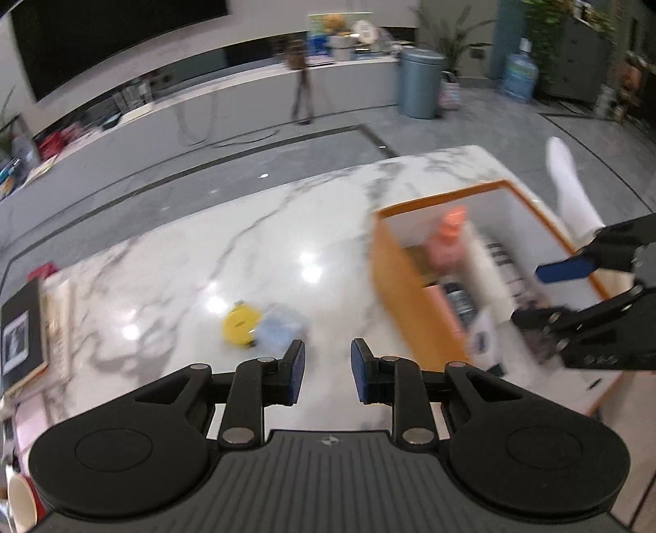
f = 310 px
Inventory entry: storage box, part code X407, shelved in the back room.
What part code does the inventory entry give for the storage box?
X407
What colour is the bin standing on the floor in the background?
Greyish blue
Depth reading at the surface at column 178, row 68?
Maybe 1280mm.
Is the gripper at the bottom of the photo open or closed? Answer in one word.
Open
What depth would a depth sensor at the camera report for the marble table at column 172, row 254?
It's 462mm away.
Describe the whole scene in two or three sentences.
A black two-fingered gripper reaches over a glossy white table with grey veins, where a small yellow and clear item lies near an open box filled with assorted items. Another black robotic part comes in from the right, next to the box. Behind the table are a grey tiled floor, a low ledge with a dark screen above it, and some plants.
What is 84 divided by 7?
84 divided by 7 is 12.
